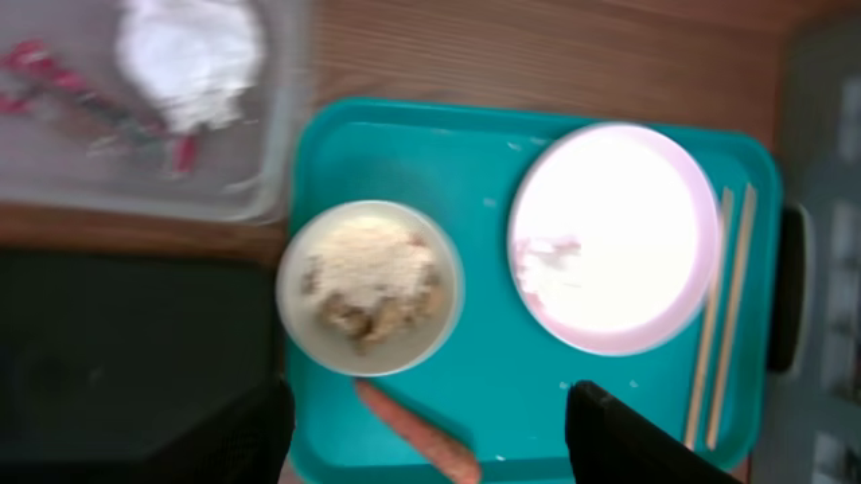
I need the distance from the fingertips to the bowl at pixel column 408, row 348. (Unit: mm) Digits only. 222
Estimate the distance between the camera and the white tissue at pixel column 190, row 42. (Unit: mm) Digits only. 272
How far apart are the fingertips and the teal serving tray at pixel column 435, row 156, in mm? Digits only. 267
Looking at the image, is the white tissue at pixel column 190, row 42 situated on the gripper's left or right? left
